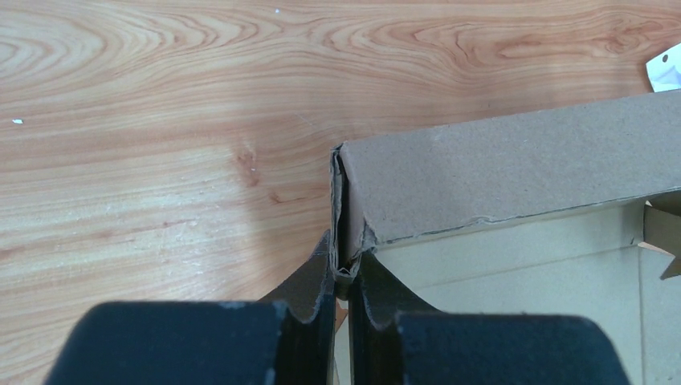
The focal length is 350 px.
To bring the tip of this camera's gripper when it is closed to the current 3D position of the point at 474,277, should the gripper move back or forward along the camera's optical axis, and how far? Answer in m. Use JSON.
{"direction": "forward", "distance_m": 0.061}

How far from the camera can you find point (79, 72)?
0.731 feet

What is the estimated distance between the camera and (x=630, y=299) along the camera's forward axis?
0.709ft

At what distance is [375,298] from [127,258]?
0.713ft

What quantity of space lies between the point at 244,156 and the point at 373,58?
0.127 metres

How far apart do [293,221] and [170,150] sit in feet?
0.323

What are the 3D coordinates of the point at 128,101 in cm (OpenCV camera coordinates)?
(-14.6, -6.3, 23.0)

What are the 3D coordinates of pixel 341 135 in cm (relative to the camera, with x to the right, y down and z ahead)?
(-0.4, -4.6, 26.9)

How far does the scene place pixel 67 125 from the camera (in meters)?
0.221

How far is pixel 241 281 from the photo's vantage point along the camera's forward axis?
25.0cm

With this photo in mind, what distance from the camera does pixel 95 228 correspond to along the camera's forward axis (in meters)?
0.226

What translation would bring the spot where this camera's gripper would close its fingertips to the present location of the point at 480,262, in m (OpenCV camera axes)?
(0.083, 0.024, 0.063)

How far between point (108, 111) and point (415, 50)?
0.758ft

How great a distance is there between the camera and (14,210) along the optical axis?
0.702ft

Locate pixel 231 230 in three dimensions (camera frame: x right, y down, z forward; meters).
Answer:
(-0.082, 0.025, 0.248)

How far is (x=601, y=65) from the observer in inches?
13.29

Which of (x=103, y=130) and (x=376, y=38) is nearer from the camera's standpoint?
(x=103, y=130)

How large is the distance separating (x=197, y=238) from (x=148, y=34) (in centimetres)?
14.4

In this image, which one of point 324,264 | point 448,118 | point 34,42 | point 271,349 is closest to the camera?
point 271,349

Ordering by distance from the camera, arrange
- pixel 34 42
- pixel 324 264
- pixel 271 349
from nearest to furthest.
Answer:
pixel 271 349 < pixel 324 264 < pixel 34 42

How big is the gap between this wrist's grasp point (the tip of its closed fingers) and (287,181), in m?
0.120

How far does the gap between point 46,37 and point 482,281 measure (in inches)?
12.31

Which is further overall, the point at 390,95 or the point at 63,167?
the point at 390,95

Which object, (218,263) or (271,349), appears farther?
(218,263)

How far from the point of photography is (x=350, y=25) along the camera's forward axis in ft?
0.888

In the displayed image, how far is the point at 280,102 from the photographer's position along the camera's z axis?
25.7 centimetres

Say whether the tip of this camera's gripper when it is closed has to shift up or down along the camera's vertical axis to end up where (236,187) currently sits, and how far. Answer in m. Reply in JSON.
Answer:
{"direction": "up", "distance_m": 0.023}
